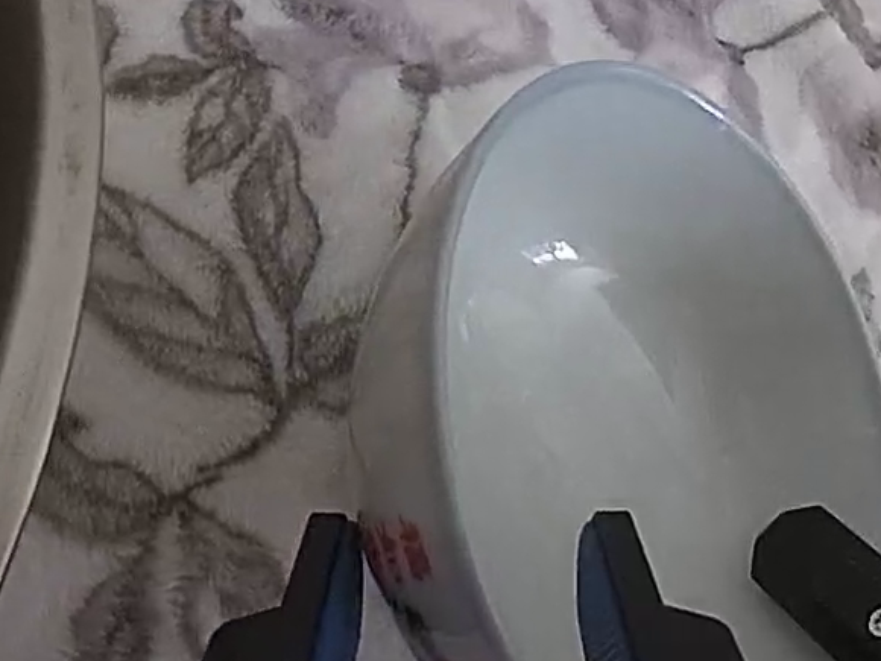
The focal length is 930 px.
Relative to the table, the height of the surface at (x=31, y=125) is two inches.
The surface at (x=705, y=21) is zero inches above the table.
